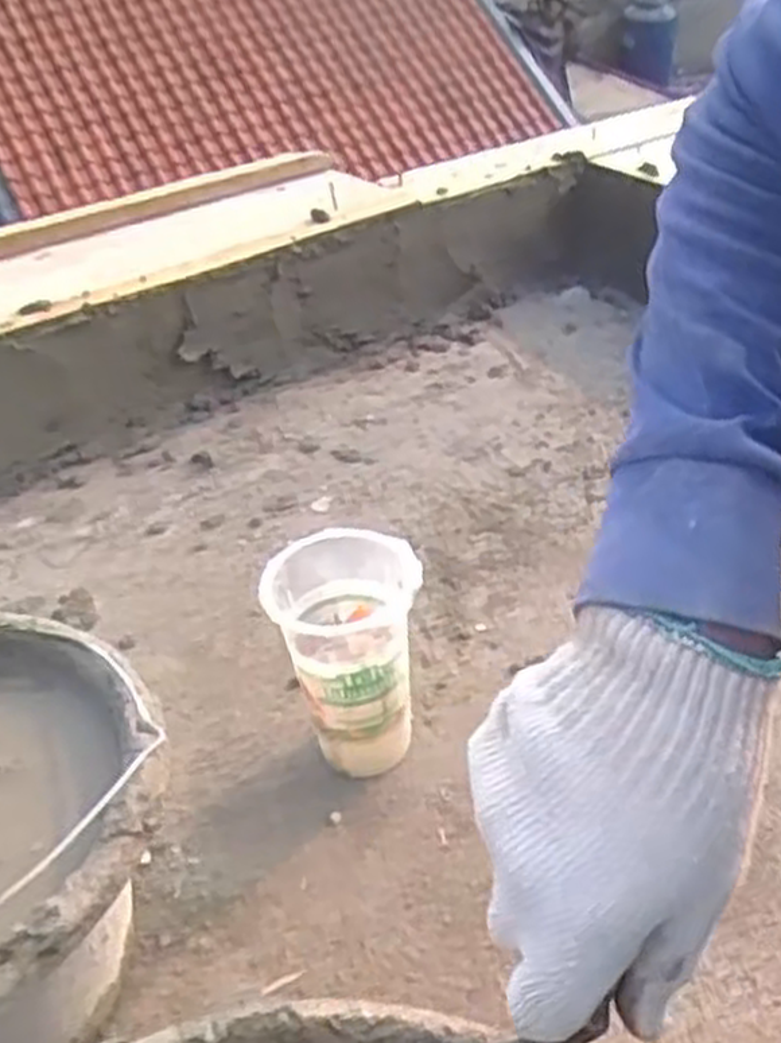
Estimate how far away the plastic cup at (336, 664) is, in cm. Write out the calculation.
Edges: (354, 527), (336, 770)
Actual size ≈ 15.7 cm
Size in the image = √((354 - 336)² + (770 - 527)²) = 244 px
Focal length ≈ 1060 px
Distance = focal length × actual size / size in the image = 1060 × 15.7 / 244 = 68.2 cm
